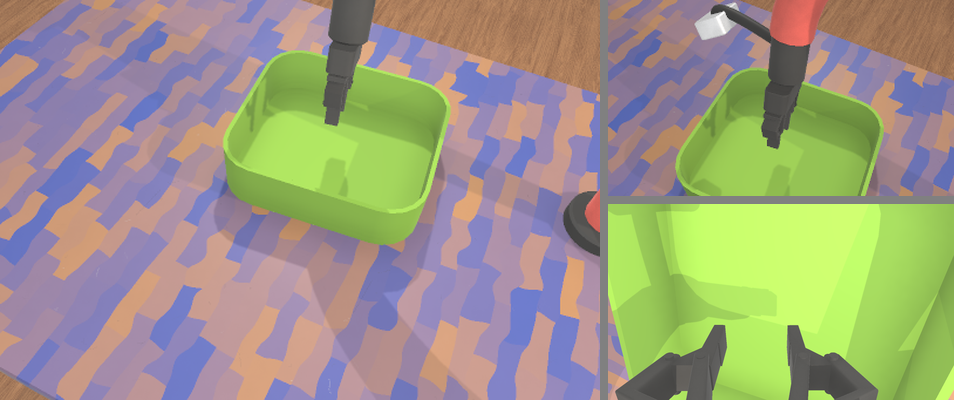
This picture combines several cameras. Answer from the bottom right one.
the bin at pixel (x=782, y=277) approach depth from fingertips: 6 cm
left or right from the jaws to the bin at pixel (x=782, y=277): right
